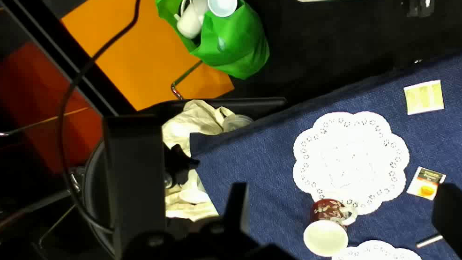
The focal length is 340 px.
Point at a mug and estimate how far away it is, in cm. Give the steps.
Position in the image: (334, 215)
Endpoints: (319, 255), (338, 201)
Apparent size = sqrt((338 - 319)^2 + (255 - 201)^2) = 57 px
Real size ≈ 12.5 cm
Distance from the camera = focal length * real size / apparent size = 340 * 12.5 / 57 = 74.6 cm
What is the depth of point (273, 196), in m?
0.814
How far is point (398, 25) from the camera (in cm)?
131.6
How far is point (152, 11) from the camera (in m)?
1.492
